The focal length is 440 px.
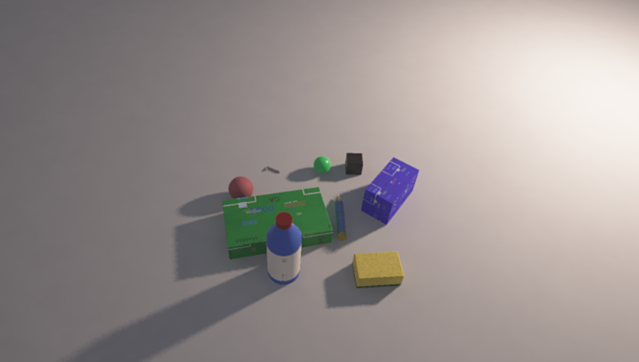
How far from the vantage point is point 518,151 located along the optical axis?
47.19 inches

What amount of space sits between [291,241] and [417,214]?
14.33 inches

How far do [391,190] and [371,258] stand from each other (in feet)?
0.541

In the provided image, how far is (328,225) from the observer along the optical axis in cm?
93.5

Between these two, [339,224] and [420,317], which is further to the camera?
[339,224]

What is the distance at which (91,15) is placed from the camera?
1.545 m

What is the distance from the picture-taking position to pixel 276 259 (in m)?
0.818

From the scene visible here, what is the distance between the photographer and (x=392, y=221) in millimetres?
1009

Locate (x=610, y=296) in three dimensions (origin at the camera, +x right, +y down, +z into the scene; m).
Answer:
(0.602, 0.239, 0.911)

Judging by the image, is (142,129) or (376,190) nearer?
(376,190)

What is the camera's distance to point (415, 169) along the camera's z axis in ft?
3.349

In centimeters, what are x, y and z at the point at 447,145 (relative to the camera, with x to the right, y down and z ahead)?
(34.7, -9.5, 119.7)

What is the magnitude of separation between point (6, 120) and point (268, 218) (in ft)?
2.571

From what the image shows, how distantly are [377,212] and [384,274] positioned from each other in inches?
6.53

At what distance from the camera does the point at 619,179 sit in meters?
1.149

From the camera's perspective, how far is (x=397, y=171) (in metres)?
1.012

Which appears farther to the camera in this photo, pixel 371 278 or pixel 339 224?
pixel 339 224
